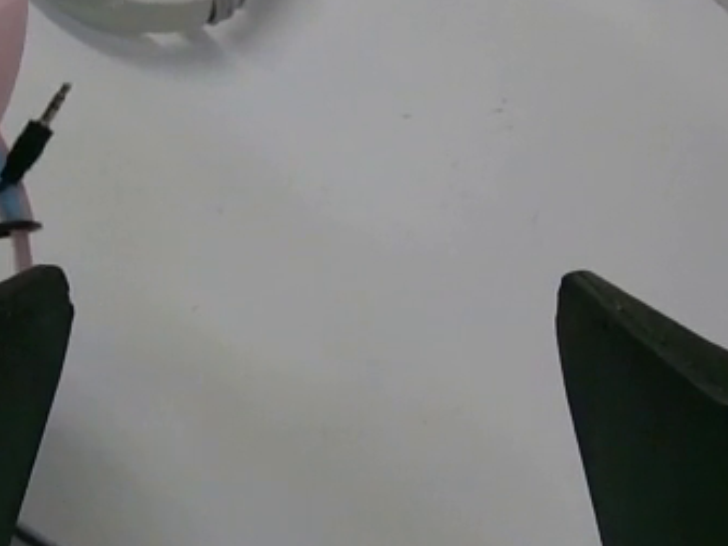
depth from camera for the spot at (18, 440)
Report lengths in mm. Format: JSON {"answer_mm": 129}
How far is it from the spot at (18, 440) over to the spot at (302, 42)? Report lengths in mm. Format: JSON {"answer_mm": 469}
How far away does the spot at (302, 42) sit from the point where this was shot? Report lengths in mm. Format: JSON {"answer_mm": 562}
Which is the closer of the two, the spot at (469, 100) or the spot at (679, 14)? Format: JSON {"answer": "spot at (469, 100)"}
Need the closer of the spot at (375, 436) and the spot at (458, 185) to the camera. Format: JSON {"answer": "spot at (375, 436)"}
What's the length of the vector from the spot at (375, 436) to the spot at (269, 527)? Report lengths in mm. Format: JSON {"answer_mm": 80}
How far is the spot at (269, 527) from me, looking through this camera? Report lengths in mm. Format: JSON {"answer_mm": 455}
